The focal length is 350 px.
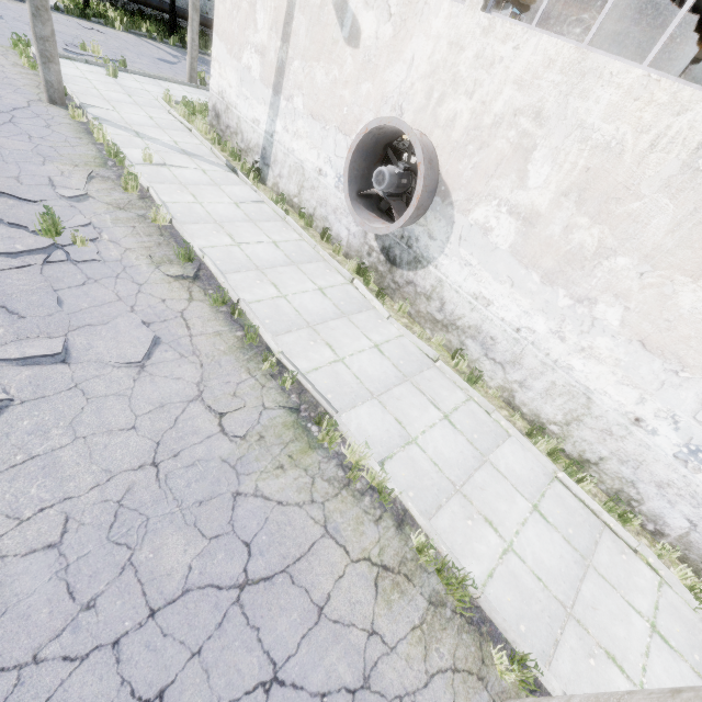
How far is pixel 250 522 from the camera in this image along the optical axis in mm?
4172

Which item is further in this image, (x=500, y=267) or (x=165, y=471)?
(x=500, y=267)

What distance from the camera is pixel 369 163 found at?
27.1 ft

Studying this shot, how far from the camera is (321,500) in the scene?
183 inches

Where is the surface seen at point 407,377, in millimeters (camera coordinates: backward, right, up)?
(-6996, 1126, -536)

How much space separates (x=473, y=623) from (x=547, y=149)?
275 inches

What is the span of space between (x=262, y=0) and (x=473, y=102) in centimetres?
726

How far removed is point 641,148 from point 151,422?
775 centimetres

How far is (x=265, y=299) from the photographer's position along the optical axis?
23.7 feet

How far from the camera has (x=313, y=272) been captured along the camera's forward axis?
28.2 ft

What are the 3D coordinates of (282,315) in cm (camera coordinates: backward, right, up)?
(-706, -138, 72)

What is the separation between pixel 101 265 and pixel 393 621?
7164 mm

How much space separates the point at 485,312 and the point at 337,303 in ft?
10.5

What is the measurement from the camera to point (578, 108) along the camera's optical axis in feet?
17.5

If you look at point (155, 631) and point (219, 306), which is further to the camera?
point (219, 306)

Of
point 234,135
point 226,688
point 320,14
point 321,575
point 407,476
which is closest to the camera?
point 226,688

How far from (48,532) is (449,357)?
7.11m

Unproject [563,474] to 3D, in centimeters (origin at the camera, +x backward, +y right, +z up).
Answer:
(-637, 385, -224)

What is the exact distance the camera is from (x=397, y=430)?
592 centimetres

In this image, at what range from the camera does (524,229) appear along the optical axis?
20.7 ft

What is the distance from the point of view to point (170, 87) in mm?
15461

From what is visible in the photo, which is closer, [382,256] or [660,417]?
[660,417]

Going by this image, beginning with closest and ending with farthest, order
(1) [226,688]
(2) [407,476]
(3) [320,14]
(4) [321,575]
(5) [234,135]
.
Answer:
1. (1) [226,688]
2. (4) [321,575]
3. (2) [407,476]
4. (3) [320,14]
5. (5) [234,135]
